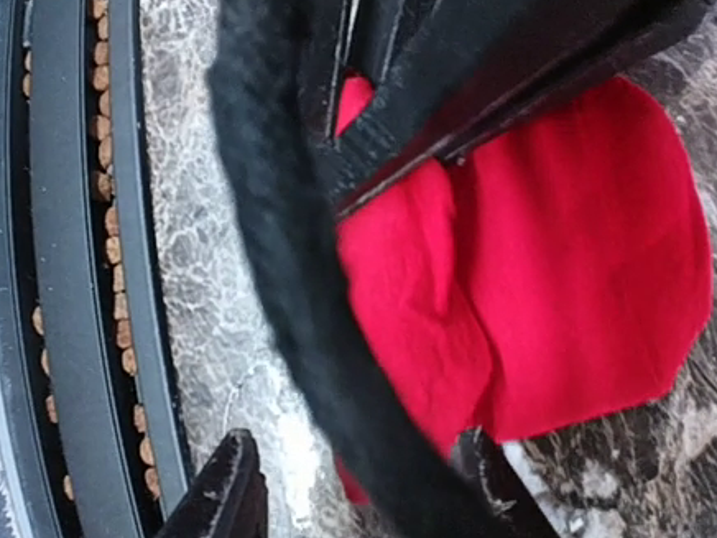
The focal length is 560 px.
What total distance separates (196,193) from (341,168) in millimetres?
54

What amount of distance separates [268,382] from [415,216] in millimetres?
56

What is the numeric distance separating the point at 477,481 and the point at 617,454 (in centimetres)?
7.1

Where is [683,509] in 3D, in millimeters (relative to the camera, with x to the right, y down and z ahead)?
(79, 59, 113)

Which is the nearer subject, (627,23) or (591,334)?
(627,23)

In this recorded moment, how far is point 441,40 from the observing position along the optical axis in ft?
0.216

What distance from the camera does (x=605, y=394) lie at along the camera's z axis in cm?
11.4

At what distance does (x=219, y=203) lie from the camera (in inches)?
5.27

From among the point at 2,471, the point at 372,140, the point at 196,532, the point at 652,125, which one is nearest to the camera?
the point at 196,532

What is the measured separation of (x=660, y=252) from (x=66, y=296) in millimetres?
149

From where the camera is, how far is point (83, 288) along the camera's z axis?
0.138 m

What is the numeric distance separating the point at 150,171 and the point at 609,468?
134 millimetres

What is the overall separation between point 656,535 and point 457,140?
10.5 centimetres

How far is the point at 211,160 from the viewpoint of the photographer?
0.442 ft

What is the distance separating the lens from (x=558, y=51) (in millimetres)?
64

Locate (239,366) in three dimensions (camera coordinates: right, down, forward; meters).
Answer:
(-0.028, 0.023, 0.131)

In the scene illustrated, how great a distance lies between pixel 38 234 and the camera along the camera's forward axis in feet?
0.464

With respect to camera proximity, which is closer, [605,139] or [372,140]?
[372,140]

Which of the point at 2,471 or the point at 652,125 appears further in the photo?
the point at 2,471

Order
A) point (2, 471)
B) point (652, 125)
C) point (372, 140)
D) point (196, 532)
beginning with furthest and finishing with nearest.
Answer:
point (2, 471), point (652, 125), point (372, 140), point (196, 532)

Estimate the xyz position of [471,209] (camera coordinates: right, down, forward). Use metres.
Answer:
(0.024, -0.013, 0.119)

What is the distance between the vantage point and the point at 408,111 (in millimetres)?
78

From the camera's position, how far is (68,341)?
0.139 metres
